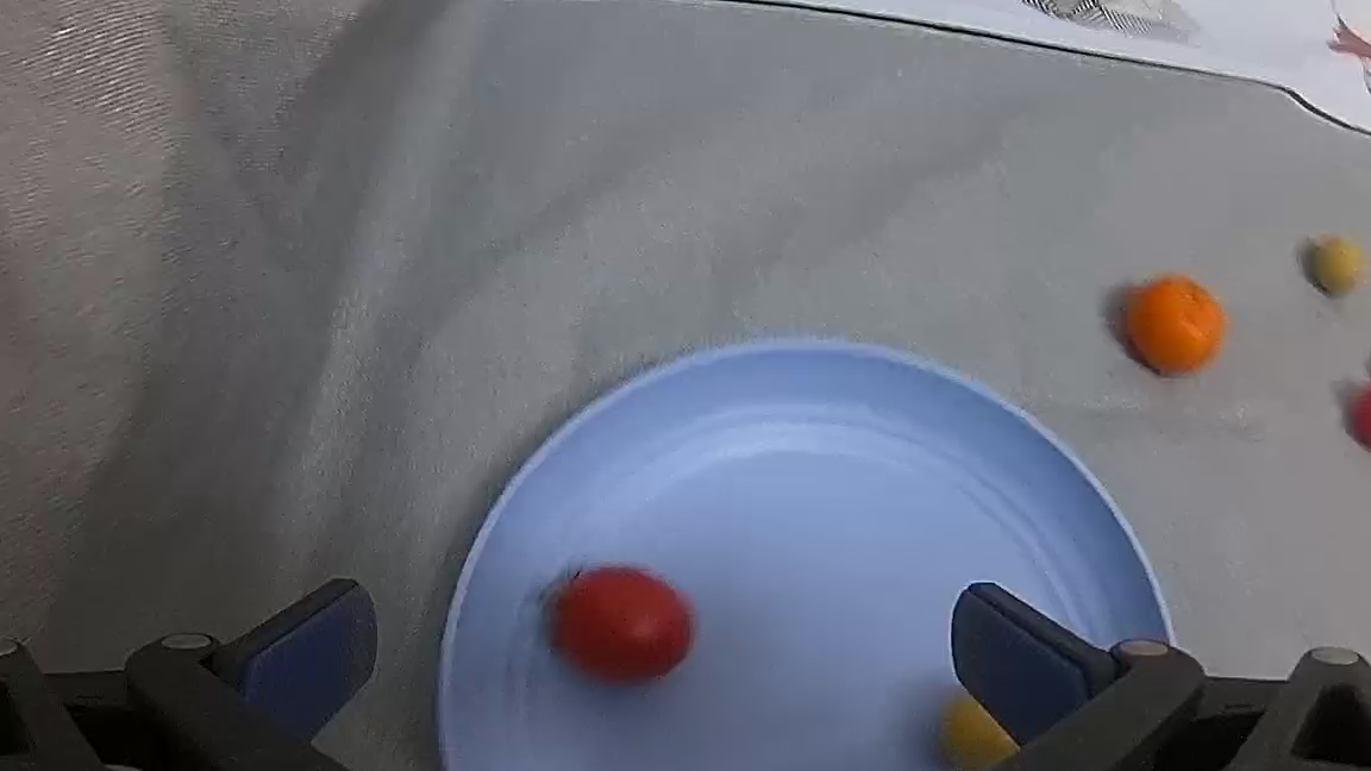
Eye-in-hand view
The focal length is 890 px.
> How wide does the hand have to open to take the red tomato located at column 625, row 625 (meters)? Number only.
0.035
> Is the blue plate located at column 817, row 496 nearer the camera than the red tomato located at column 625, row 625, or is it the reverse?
red tomato
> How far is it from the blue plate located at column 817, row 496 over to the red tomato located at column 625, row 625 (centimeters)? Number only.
7.2
